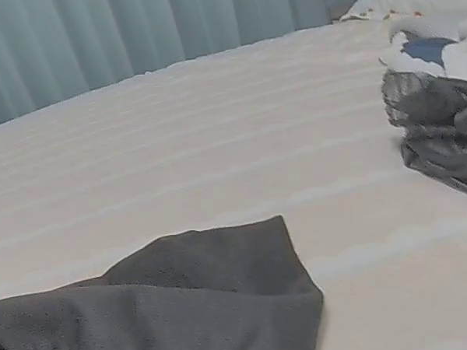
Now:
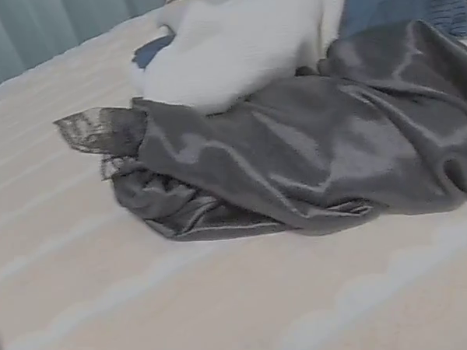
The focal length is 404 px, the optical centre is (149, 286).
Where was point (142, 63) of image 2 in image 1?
[420, 54]
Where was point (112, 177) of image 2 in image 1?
[412, 139]
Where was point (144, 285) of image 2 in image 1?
out of view
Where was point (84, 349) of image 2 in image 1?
[436, 261]
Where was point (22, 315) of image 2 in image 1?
[346, 230]
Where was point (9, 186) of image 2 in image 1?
[255, 136]
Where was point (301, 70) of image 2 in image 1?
out of view
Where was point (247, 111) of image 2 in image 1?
out of view
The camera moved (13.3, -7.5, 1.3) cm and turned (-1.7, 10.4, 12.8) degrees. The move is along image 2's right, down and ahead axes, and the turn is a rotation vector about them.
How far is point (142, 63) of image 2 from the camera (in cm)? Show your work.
In image 1: (420, 54)
Lens distortion: too large to triangulate
Estimated depth ≈ 29.3 cm
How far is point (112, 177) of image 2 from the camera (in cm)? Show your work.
In image 1: (412, 139)
Lens distortion: too large to triangulate
Estimated depth ≈ 25.1 cm
